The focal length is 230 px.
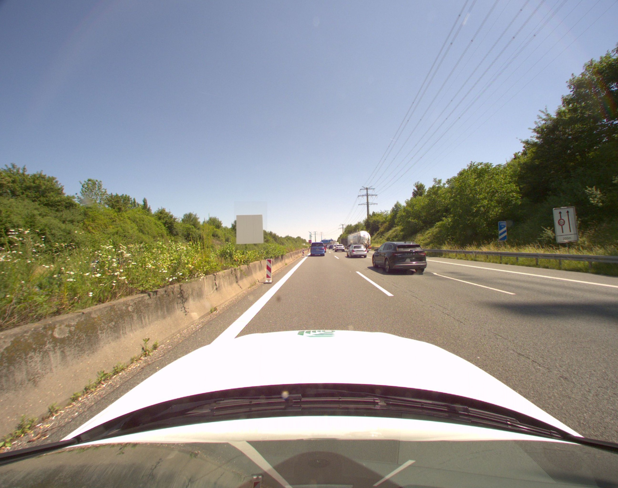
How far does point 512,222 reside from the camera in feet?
74.7

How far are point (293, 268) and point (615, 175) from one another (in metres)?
21.9

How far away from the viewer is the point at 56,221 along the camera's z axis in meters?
22.5

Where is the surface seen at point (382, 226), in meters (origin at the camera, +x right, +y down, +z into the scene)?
(21.72, -5.11, 72.56)

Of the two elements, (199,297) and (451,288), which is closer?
(199,297)

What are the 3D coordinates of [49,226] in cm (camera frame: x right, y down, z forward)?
(-2468, -148, 2162)

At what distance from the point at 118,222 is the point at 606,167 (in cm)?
4900

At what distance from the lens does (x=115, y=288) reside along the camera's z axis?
3.39 meters

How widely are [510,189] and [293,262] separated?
2087 cm

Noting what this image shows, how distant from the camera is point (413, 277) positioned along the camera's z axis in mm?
9970

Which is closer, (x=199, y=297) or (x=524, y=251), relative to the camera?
(x=199, y=297)

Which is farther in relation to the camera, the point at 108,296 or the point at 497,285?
the point at 497,285

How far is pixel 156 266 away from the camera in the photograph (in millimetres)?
4512

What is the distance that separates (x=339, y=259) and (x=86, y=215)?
105 feet

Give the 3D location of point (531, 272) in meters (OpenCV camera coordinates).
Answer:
(10.19, 1.39, 10.81)

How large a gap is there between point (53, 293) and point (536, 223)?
2740 cm

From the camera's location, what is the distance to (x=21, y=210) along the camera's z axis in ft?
68.0

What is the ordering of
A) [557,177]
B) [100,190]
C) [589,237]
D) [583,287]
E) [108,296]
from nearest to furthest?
[108,296], [583,287], [589,237], [557,177], [100,190]

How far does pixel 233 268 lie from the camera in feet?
24.7

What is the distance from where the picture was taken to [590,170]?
689 inches

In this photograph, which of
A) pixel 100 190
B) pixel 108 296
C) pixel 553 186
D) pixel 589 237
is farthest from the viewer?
pixel 100 190

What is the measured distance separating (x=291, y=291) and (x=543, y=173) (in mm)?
28506

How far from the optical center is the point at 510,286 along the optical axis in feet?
25.1
